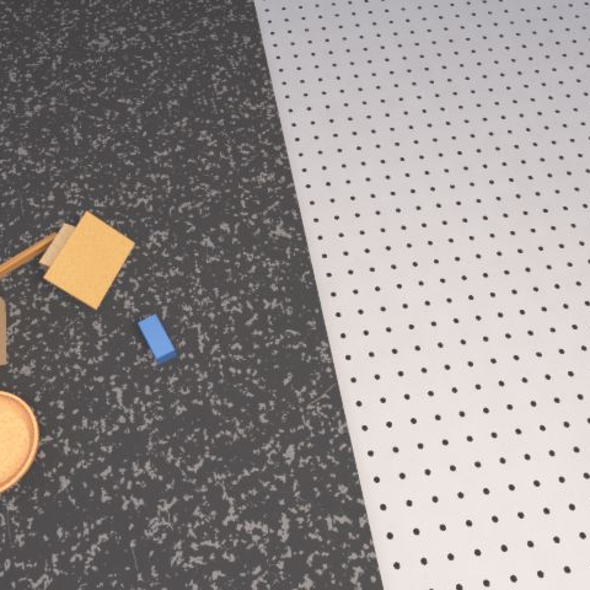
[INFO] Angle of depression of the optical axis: 63°
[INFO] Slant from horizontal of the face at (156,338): 0°
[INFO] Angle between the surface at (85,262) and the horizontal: 33°
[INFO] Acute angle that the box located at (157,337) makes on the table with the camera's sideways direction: 59°
